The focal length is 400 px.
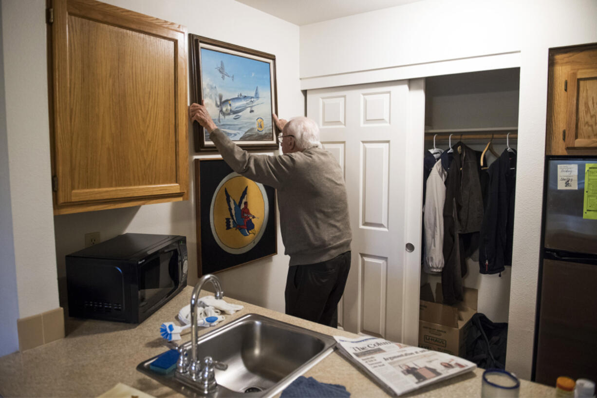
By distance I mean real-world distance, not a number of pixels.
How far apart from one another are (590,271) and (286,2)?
2302mm

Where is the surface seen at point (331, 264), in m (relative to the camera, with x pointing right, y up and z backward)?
(0.19, -0.37, -2.29)

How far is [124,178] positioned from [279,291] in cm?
172

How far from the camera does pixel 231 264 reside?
253 centimetres

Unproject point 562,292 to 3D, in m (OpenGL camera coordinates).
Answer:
(1.40, -0.50, -2.14)

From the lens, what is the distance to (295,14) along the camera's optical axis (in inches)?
110

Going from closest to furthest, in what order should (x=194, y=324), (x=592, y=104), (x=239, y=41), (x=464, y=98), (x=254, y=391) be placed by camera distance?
1. (x=194, y=324)
2. (x=254, y=391)
3. (x=592, y=104)
4. (x=239, y=41)
5. (x=464, y=98)

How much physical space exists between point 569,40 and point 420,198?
119cm

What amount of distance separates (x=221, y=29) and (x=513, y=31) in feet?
5.54

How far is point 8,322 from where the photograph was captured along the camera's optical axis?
1359 mm

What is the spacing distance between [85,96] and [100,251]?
62 centimetres

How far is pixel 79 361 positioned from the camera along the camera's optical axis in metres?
1.30

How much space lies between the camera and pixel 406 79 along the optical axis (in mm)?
2664

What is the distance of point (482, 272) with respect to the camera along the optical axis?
2.79 metres

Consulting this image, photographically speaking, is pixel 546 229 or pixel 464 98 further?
pixel 464 98

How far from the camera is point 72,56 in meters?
1.37

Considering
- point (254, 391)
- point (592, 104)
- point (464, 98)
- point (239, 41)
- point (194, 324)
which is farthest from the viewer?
point (464, 98)

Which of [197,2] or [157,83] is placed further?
[197,2]

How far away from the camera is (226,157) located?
2.01 metres

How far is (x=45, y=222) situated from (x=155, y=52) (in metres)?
0.79

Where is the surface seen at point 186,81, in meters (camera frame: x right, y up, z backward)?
(-0.50, 0.53, -1.81)

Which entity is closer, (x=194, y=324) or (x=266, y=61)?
(x=194, y=324)

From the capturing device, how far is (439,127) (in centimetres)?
331
